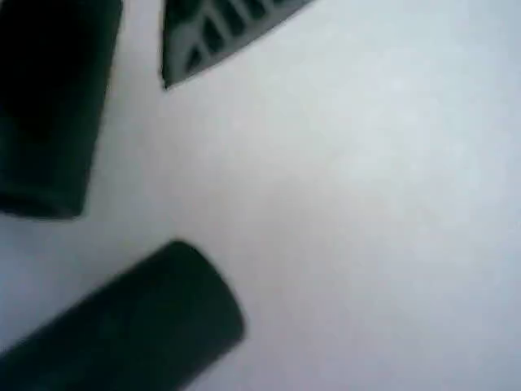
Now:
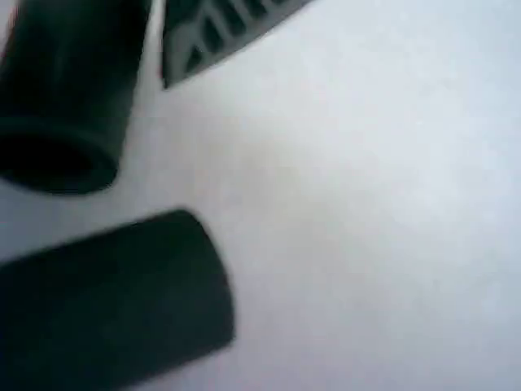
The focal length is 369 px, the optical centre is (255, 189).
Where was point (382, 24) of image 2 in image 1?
[360, 50]
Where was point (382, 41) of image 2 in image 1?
[364, 64]
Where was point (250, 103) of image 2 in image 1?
[263, 136]
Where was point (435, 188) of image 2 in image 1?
[452, 186]
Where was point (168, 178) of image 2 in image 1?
[204, 214]
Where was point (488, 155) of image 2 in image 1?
[496, 145]
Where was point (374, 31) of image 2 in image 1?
[355, 57]
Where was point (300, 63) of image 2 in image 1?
[299, 95]
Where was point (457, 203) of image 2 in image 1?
[481, 198]
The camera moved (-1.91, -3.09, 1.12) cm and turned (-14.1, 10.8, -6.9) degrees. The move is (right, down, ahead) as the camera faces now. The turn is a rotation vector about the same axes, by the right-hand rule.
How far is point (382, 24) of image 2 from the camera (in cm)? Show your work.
In image 1: (360, 50)
Lens distortion: small
With the camera's turn undone = (360, 50) rotated by (14.1, -10.8, 6.9) degrees = (319, -46)
Shift in y = -46 − 24 = -70 px
Pixels from centre = -46 − 189 = -235 px
Depth = (focal length × move down − pixels from centre × move ahead) / shift = (369 × (-3.09) − (-235) × 1.12) / (-70) = (-1140.21 − (-263.2)) / (-70) = -877.01 / (-70) = 12.5 cm
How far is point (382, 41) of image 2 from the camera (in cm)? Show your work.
In image 1: (364, 64)
Lens distortion: small
With the camera's turn undone = (364, 64) rotated by (14.1, -10.8, 6.9) degrees = (320, -29)
Shift in y = -29 − 41 = -70 px
Pixels from centre = -29 − 189 = -218 px
Depth = (focal length × move down − pixels from centre × move ahead) / shift = (369 × (-3.09) − (-218) × 1.12) / (-70) = (-1140.21 − (-244.16)) / (-70) = -896.05 / (-70) = 12.8 cm
